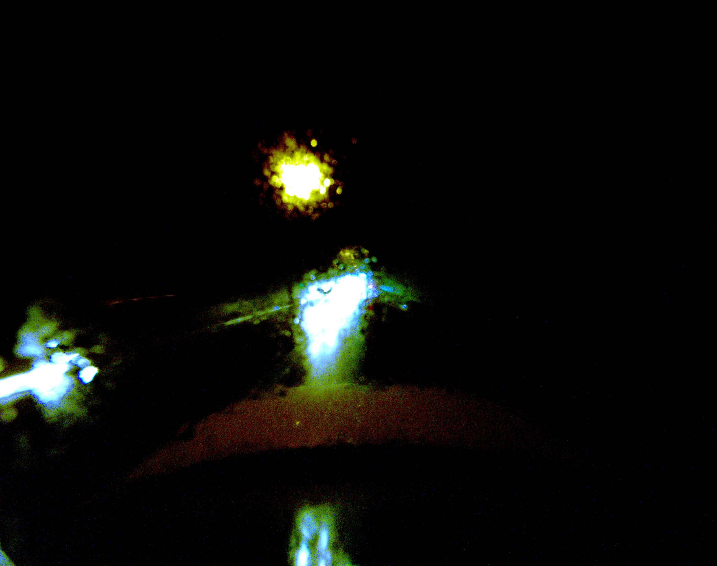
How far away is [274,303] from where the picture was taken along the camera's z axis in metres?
18.9

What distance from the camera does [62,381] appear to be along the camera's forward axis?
96.4 inches

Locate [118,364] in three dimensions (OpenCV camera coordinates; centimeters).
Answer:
(-256, 86, 280)

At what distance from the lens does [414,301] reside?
18.2 metres

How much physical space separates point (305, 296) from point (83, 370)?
18.8 m

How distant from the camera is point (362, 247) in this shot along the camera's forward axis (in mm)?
27474

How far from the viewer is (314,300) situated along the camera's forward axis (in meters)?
21.4

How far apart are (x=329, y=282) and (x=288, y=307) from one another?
4.92m

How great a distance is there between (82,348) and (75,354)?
0.07 metres

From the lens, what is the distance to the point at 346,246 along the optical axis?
24762mm

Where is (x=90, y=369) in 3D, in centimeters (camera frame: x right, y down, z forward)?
(-264, 84, 259)

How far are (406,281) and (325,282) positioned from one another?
754 cm

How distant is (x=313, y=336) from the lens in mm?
7649

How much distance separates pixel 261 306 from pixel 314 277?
5646 mm

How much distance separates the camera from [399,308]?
1590cm

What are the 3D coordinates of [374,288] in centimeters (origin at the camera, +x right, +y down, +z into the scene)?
(162, 97, 3974)

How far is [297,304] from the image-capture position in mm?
19895
